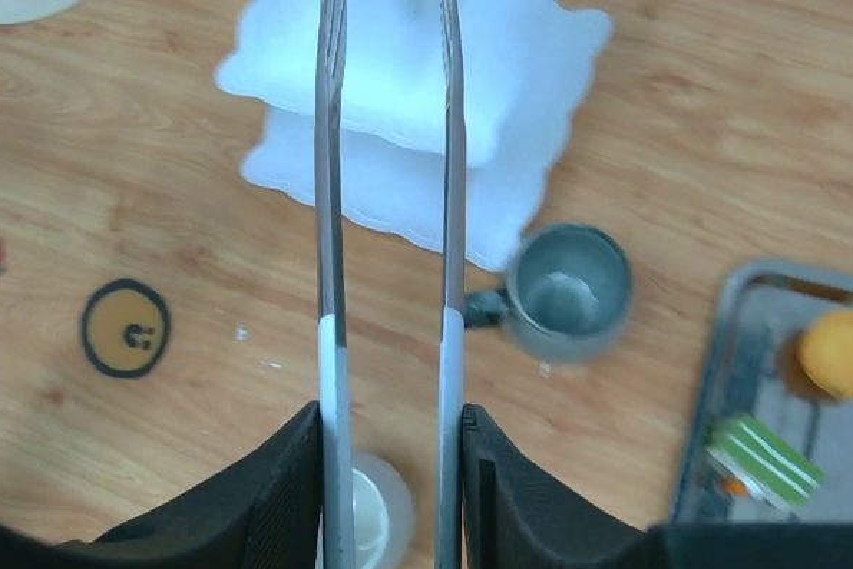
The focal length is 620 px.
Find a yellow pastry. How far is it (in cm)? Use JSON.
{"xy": [850, 361], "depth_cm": 42.9}
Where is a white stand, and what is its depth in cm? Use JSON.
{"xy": [399, 139], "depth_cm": 38.7}
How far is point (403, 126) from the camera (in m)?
0.388
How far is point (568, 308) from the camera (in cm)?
48.4
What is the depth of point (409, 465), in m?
0.481
